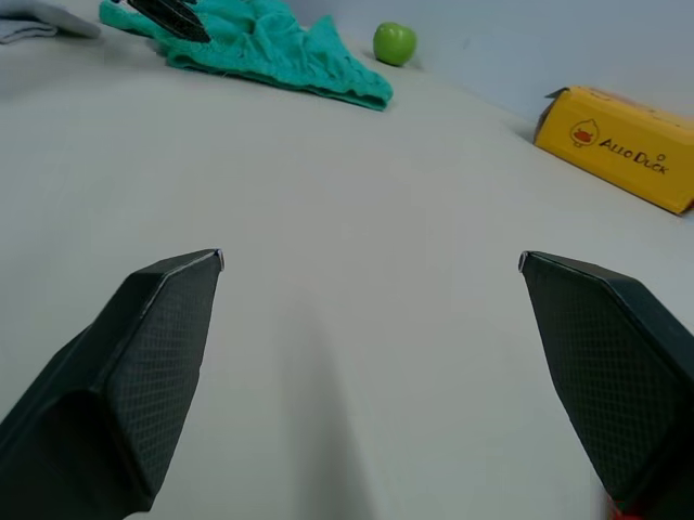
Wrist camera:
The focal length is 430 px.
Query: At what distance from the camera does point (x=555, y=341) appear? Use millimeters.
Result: 85 mm
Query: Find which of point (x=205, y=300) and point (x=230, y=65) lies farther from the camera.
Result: point (x=230, y=65)
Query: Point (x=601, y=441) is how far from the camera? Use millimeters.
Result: 69 mm
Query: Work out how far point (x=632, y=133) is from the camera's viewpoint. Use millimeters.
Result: 492 mm
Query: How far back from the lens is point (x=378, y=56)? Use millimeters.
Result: 754 mm
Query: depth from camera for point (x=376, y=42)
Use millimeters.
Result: 743 mm
